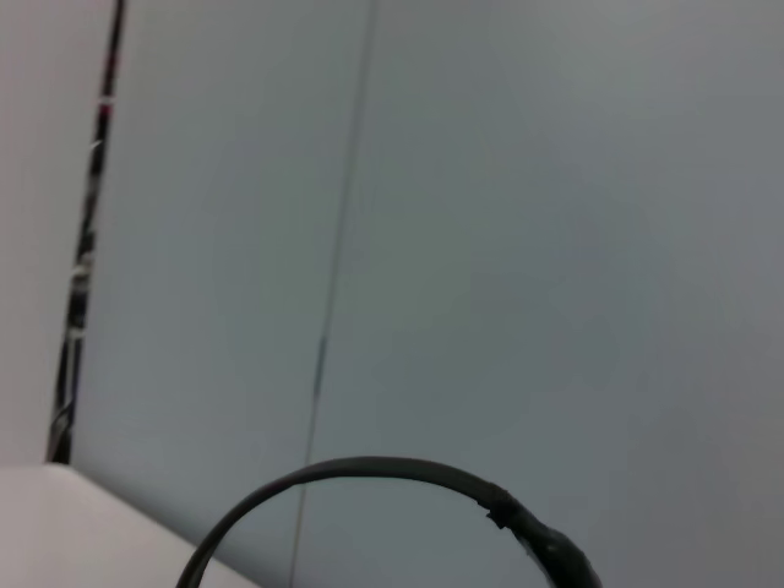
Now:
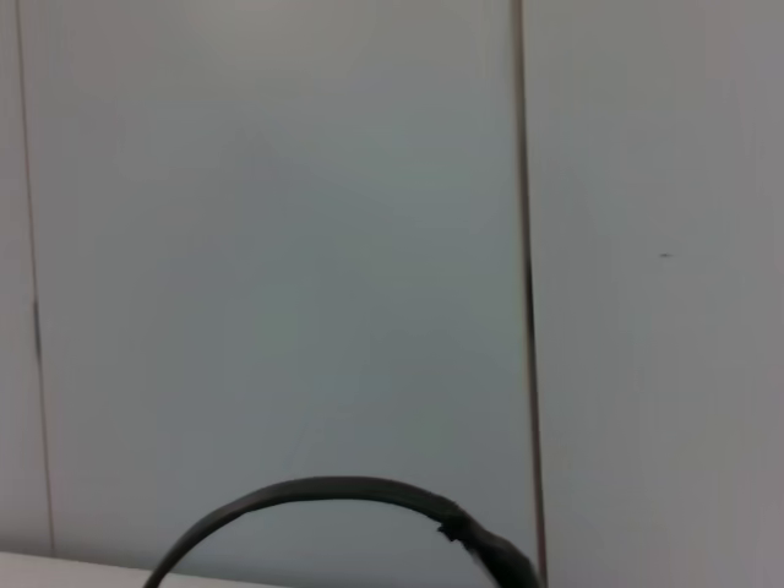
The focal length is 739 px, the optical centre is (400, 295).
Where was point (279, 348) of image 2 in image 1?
[565, 465]
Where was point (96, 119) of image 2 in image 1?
[414, 164]
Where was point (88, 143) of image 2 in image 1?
[402, 188]
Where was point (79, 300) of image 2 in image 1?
[362, 347]
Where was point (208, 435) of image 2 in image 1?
[465, 534]
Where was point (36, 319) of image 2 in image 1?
[319, 354]
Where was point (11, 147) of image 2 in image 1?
[329, 178]
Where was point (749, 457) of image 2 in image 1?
out of view
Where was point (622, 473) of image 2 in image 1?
out of view
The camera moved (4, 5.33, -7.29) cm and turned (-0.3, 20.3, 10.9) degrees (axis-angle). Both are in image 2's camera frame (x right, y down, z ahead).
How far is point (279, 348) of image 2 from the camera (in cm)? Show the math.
Same point in image 1: (565, 465)
Lens distortion: small
Without the rotation = (565, 465) rotated by (0.3, -20.3, -10.9) degrees = (330, 448)
Shift in y = 448 - 348 = 100 px
Pixels from centre = 448 - 295 = 153 px
Depth = (focal length · move down - pixels from centre · move ahead) / shift = (739 · 5.33 - 153 · (-7.29)) / 100 = (3938.87 - (-1115.37)) / 100 = 5054.24 / 100 = 50.5 cm
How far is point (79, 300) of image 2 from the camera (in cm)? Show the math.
Same point in image 1: (362, 347)
Lens distortion: small
Without the rotation = (362, 347) rotated by (0.3, -20.3, -10.9) degrees = (96, 381)
Shift in y = 381 - 300 = 81 px
Pixels from centre = 381 - 295 = 86 px
Depth = (focal length · move down - pixels from centre · move ahead) / shift = (739 · 5.33 - 86 · (-7.29)) / 81 = (3938.87 - (-626.94)) / 81 = 4565.81 / 81 = 56.4 cm
